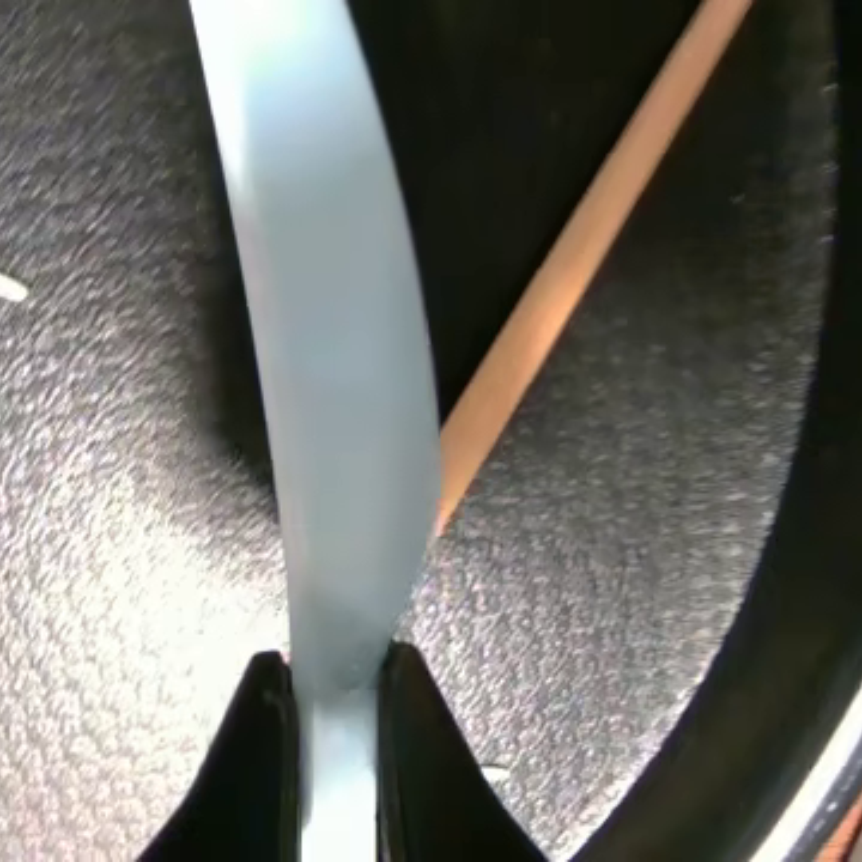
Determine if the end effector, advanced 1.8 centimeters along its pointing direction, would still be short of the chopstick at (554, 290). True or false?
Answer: True.
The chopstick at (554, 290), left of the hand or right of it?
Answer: Right.
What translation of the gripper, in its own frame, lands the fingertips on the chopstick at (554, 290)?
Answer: Right: 2.9 centimeters / up: 4.4 centimeters / forward: 3.3 centimeters.
